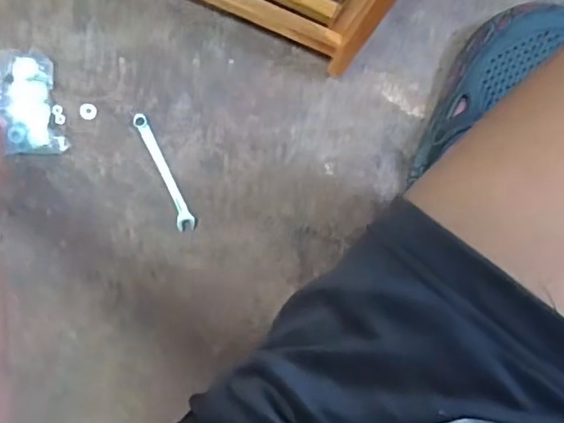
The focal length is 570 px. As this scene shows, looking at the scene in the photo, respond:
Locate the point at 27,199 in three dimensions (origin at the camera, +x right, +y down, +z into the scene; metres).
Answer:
(-0.292, -0.014, 0.662)

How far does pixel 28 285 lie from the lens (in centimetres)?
66.6

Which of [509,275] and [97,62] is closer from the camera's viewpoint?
[509,275]

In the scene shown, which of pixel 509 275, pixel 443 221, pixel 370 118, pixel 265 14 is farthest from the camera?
pixel 370 118

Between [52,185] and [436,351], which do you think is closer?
[436,351]

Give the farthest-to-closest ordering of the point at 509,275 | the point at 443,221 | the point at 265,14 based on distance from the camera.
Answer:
the point at 265,14
the point at 443,221
the point at 509,275

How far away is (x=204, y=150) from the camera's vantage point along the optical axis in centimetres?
67.2

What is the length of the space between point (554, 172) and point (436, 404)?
0.358 ft

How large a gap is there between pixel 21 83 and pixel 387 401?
54.9 centimetres

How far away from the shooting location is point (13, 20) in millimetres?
641

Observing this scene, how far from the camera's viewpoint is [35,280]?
668 millimetres

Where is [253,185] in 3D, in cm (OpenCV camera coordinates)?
(-3.4, -3.0, 68.2)

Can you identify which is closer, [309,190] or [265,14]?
[265,14]

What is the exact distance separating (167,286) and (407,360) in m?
0.47

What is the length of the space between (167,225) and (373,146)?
10.28 inches

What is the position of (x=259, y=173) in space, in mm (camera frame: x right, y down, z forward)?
(-27, -45, 682)

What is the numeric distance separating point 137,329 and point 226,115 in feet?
0.90

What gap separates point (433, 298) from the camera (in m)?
0.26

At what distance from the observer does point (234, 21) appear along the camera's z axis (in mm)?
655

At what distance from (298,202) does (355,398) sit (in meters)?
0.43

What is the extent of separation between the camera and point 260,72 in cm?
66.7

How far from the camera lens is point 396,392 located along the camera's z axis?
0.26 meters

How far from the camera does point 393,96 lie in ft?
2.25
